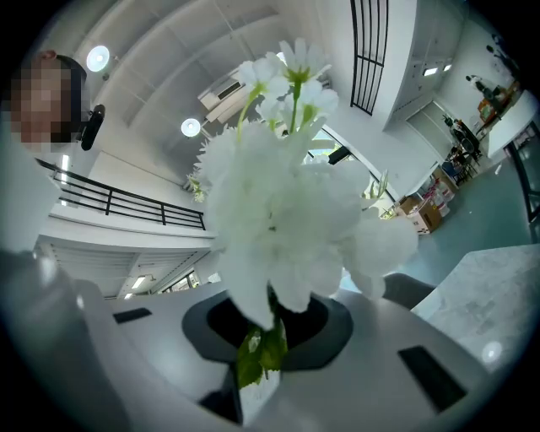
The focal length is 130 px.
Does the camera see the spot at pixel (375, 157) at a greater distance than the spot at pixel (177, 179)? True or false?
False
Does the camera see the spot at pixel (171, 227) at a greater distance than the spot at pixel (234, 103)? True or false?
False
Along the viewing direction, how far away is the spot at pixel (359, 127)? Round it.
2.9 m
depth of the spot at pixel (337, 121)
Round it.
3.2 m
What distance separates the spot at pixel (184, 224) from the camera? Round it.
3.3 m
